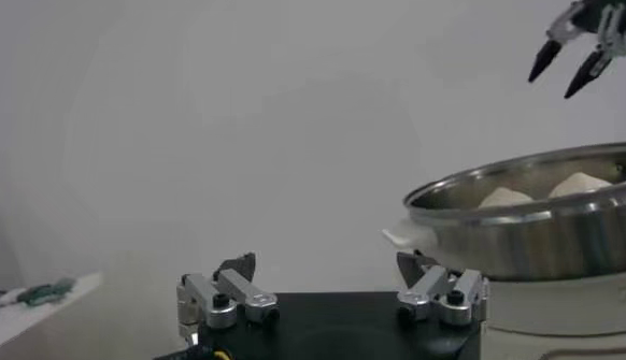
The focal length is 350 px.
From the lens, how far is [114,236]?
0.713 metres

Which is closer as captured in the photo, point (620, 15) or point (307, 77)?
point (620, 15)

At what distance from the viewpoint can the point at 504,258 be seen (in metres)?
0.331

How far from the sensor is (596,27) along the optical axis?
17.95 inches

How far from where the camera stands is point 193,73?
2.274 ft

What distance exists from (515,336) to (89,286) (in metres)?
0.603

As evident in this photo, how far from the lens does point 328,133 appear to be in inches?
27.92

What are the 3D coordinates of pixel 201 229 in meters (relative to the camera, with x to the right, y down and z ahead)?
(-0.227, 0.100, 0.717)

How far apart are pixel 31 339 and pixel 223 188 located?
513 millimetres

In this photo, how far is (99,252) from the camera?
0.715 metres

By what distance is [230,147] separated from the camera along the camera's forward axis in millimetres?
706

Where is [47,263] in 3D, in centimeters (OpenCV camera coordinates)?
(-54.5, 17.2, 71.4)

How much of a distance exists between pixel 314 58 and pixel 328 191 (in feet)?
0.875

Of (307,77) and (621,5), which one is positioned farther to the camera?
(307,77)

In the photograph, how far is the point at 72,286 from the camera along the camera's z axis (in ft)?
1.789

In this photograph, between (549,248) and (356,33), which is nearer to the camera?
(549,248)

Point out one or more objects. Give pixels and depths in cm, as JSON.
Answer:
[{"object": "steamer", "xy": [532, 227], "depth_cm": 31.1}]

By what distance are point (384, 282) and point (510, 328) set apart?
0.396 meters
